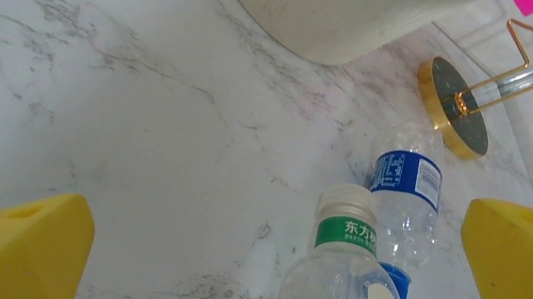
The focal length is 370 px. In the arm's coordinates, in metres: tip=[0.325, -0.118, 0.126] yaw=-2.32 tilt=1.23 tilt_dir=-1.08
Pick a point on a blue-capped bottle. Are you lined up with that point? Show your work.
Blue-capped bottle: pixel (405, 175)
Spot straight below the gripper: (108, 267)
Error right in the picture: about 0.192 m
Error up in the picture: about 0.084 m
Picture right, in the arm's axes = (cos(yaw), sin(yaw)) = (cos(-2.32), sin(-2.32)) = (-0.681, -0.732)
Picture up, in the arm's axes = (-sin(yaw), cos(yaw)) = (0.732, -0.681)
Move = error right * picture right + error up * picture up = 0.192 * (-0.681, -0.732) + 0.084 * (0.732, -0.681) = (-0.069, -0.198) m
Target = tip + move = (0.325, -0.118) + (-0.069, -0.198) = (0.256, -0.316) m
Length of the move = sqrt((-0.069)^2 + (-0.198)^2) = 0.210 m
Lined up (within 0.02 m)? 0.210 >= 0.02, so no
